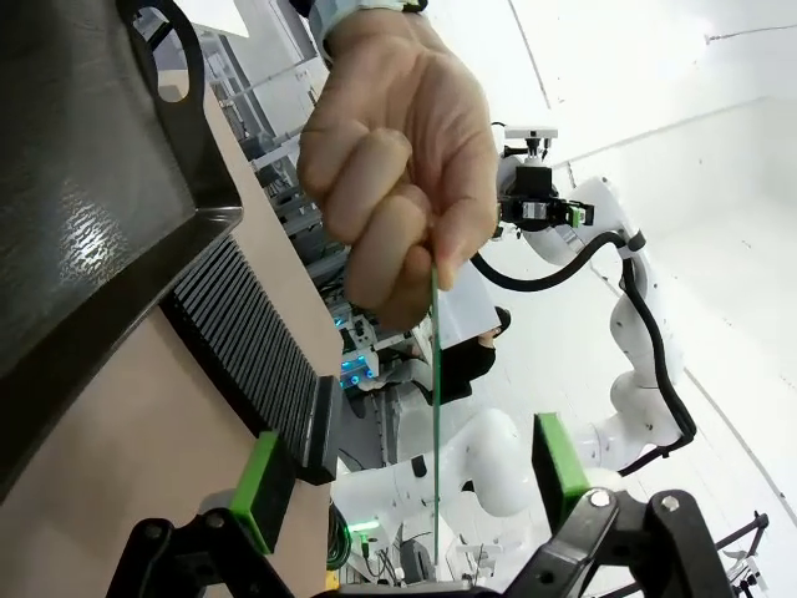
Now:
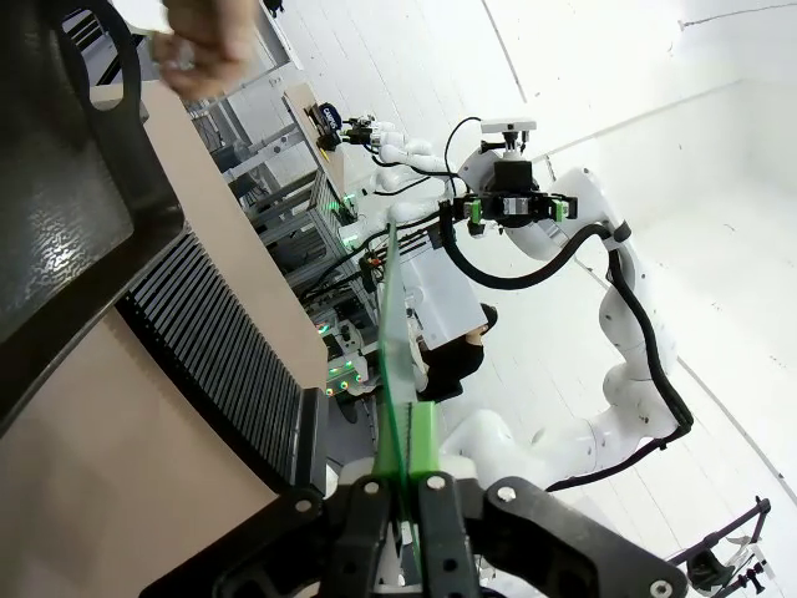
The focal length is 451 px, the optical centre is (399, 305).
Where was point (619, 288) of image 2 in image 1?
[631, 296]
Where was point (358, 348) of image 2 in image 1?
[370, 343]
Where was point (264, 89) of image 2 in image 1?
[290, 82]
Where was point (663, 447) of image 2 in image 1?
[665, 455]
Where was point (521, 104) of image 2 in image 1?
[545, 110]
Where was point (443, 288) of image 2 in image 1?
[458, 289]
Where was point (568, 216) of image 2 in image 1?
[584, 222]
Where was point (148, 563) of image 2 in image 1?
hidden
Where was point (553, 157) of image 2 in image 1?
[574, 165]
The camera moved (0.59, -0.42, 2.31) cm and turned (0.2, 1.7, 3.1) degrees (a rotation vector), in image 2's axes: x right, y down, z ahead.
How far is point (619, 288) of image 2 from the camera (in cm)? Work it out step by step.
In image 1: (631, 296)
Lens distortion: too large to triangulate
Depth ~ 71.7 cm
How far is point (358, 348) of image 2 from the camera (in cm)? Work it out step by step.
In image 1: (370, 343)
Lens distortion: small
With the camera's turn undone = (370, 343) rotated by (-0.2, -1.7, -3.1) degrees = (359, 347)
Parallax in x = 359 - 358 = 1 px, too small to triangulate
Depth ~ 273.6 cm
